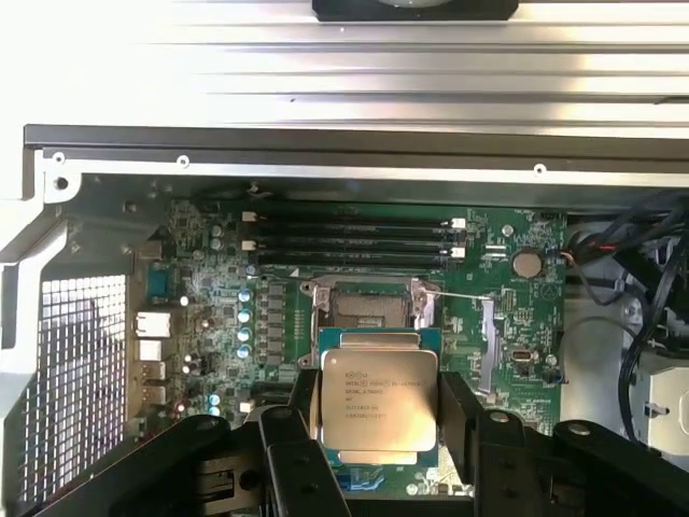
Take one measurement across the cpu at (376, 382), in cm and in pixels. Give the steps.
Physical size ~ 4.4 cm
Opposite edges: (375, 464), (378, 332)
Size in pixels = sqrt((378 - 375)**2 + (464 - 332)**2) = 132 px
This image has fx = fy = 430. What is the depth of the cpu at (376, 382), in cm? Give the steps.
Depth = focal length * physical size / size in pixels = 430 * 4.4 / 132 = 14.3 cm
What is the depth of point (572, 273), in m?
0.320
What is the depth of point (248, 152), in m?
0.165
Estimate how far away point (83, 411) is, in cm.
23.6
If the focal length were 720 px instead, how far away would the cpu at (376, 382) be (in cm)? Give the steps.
Depth = focal length * physical size / size in pixels = 720 * 4.4 / 132 = 24.0 cm
